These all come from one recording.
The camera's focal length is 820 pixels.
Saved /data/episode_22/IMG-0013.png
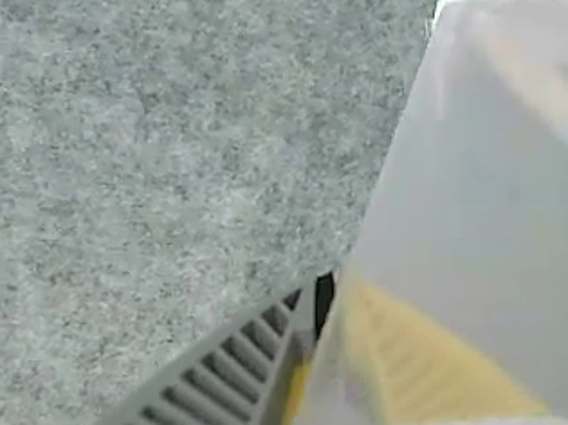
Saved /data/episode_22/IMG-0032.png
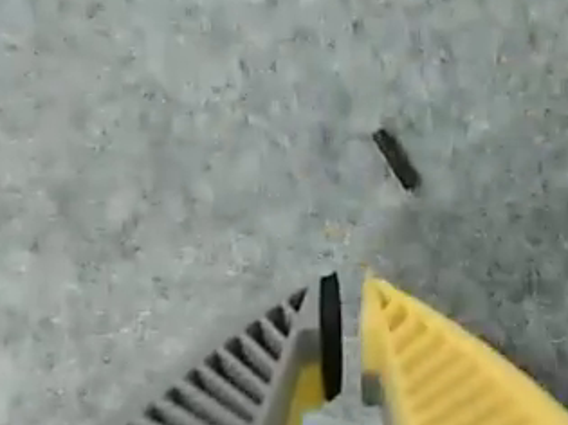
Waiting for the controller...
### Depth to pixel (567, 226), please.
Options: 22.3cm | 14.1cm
14.1cm

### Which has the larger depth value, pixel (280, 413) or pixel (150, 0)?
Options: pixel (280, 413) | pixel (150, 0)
pixel (150, 0)

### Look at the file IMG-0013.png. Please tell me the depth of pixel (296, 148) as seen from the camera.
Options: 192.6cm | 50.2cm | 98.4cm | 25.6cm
25.6cm

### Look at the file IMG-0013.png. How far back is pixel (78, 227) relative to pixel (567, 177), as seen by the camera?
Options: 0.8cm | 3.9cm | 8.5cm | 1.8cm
8.5cm

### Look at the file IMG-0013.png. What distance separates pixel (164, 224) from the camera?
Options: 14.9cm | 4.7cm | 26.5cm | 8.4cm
26.5cm

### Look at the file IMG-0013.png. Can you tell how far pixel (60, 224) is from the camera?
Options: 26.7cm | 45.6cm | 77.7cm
26.7cm

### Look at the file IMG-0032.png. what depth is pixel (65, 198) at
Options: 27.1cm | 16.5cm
16.5cm

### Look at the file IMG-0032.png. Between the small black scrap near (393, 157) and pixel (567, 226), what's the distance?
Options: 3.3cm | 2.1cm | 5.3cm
3.3cm

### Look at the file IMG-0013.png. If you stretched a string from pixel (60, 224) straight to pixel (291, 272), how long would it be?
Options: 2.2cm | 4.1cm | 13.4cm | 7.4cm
7.4cm

